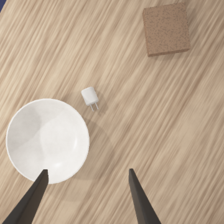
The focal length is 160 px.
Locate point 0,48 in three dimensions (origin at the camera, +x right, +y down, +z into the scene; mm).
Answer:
(-292, -166, 397)

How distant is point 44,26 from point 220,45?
0.436 metres

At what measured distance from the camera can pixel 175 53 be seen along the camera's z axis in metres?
0.399

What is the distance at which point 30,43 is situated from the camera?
39.8cm

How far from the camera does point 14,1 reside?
39.8 centimetres

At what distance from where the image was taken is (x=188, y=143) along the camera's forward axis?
399 millimetres

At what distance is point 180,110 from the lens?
39.9 centimetres

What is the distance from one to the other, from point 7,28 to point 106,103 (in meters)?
0.325

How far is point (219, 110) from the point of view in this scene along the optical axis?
15.74 inches

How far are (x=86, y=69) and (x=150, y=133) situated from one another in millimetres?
227

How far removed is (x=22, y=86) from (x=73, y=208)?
1.107 ft

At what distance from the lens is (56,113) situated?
1.270 ft

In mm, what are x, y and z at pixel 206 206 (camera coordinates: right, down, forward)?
(226, 228, 399)

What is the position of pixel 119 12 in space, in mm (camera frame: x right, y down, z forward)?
(18, -249, 399)

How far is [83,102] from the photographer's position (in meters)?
0.398

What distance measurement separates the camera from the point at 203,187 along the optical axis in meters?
0.399
